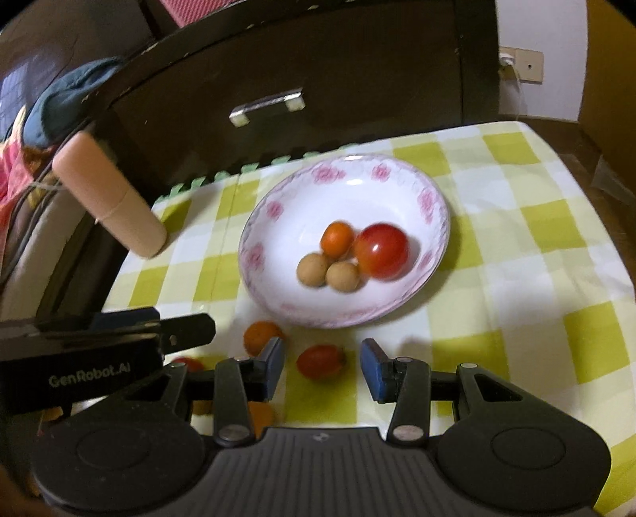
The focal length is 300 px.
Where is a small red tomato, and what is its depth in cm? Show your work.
Pixel: (321, 361)
Opposite edges: (318, 344), (324, 380)
Span in the image = √((324 - 318)² + (380 - 344)²) = 36 px
Real span ≈ 2.6 cm
Distance from the camera = focal length × real span / span in the image = 300 × 2.6 / 36 = 21.7 cm
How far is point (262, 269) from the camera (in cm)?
26.0
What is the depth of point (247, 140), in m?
0.353
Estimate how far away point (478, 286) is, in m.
0.211
